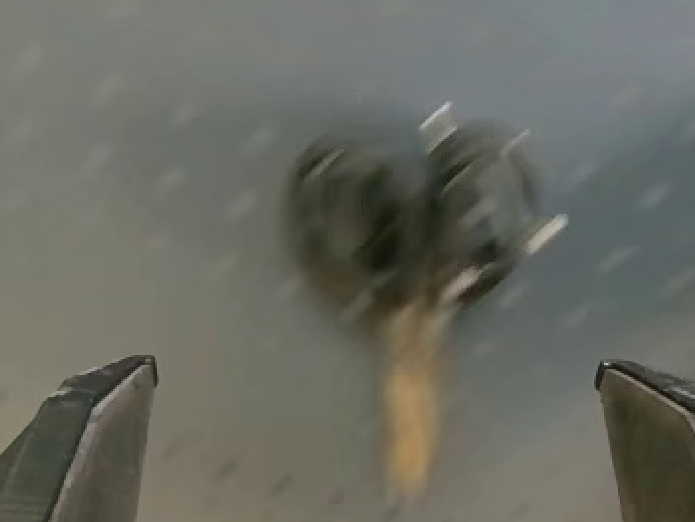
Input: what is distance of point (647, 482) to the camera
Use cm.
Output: 10.5 centimetres
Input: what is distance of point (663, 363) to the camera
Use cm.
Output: 28.6 centimetres
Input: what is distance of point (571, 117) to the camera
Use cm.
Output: 24.5 centimetres
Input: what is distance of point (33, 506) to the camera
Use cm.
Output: 8.3 centimetres
